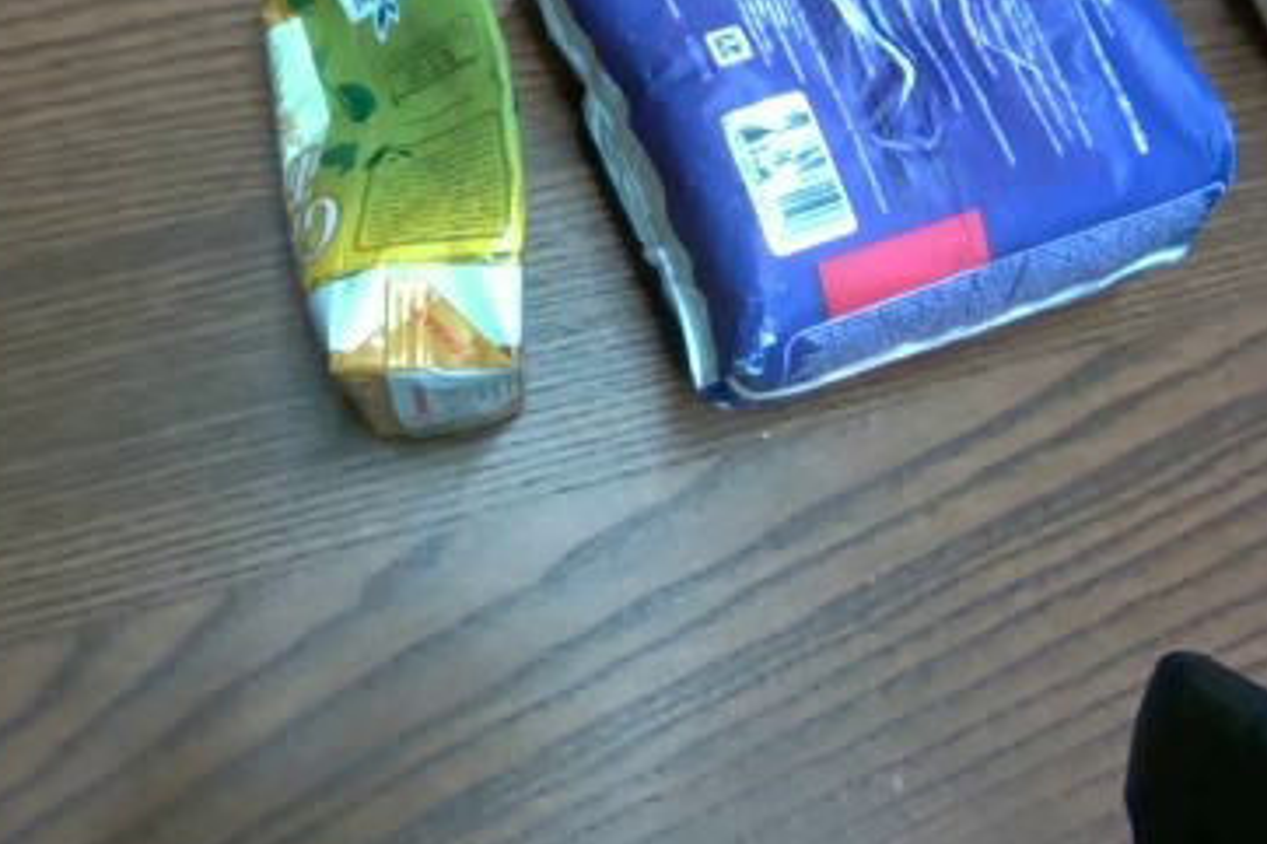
Operator: With zero at the image's left edge, would a horizontal ruler reading at the green packet seen at (390, 68) exceed one at the white barcode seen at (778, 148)?
(A) no
(B) yes
Robot: (A) no
Operator: When grasped by the same hand, would the white barcode stick out further from the fingers than the green packet seen at (390, 68)?
(A) no
(B) yes
Robot: (A) no
Operator: Which side of the white barcode would I tap, right or left as seen in the image, to move it farther from the green packet seen at (390, 68)?
(A) left
(B) right
Robot: (A) left
Operator: Select true or false: the white barcode would be the longer one if set beside the green packet seen at (390, 68).
(A) true
(B) false
Robot: (B) false
